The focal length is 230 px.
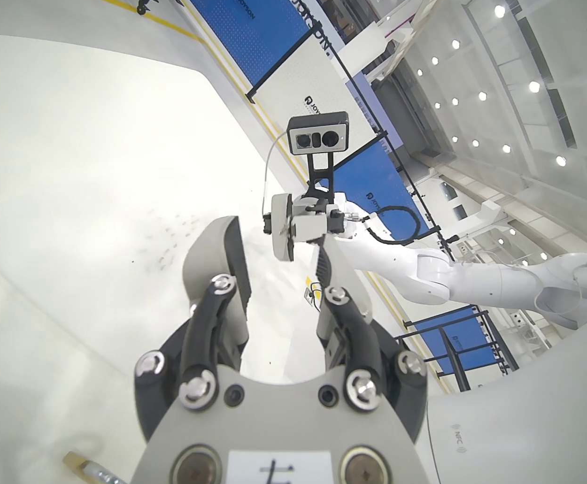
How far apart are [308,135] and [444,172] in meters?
7.964

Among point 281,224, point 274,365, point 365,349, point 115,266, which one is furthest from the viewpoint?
point 274,365

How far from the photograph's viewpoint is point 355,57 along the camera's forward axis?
571.0 cm

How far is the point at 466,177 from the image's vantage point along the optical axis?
633.2cm

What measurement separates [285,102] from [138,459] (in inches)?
130.78

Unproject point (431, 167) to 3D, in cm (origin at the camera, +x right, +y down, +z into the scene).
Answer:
(417.4, -224.6, 680.1)

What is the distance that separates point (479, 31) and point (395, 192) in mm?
4938

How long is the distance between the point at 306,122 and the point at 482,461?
48.9 cm

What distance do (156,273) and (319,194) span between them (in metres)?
0.228

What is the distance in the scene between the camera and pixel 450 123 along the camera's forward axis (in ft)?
21.545

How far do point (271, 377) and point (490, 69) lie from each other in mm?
7406

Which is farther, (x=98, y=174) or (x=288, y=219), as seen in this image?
(x=98, y=174)

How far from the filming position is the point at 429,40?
558.4cm

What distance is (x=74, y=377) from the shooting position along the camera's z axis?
0.163m

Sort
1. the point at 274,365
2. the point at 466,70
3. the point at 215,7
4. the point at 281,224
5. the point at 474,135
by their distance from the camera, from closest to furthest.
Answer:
the point at 281,224 → the point at 274,365 → the point at 215,7 → the point at 466,70 → the point at 474,135

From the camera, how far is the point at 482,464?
269mm

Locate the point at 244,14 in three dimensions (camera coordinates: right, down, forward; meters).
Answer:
(-0.568, -2.650, 2.435)

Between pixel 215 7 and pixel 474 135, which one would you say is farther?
pixel 474 135

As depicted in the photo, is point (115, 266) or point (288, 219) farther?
point (115, 266)

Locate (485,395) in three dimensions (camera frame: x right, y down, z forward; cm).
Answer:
(30.4, 24.2, 33.7)

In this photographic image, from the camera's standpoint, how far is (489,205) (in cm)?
548.6

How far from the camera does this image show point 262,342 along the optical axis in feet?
1.199

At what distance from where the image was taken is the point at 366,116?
9.036ft
